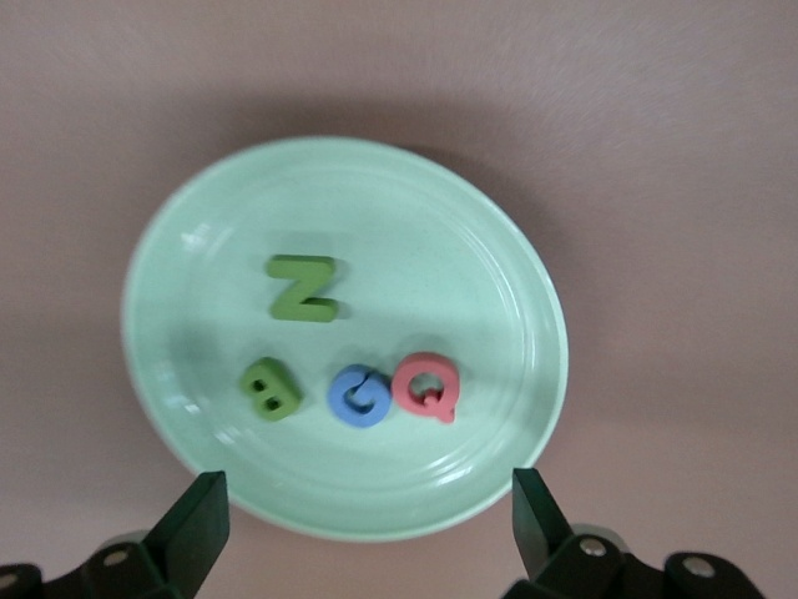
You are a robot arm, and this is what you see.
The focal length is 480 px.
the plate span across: 0.196 m
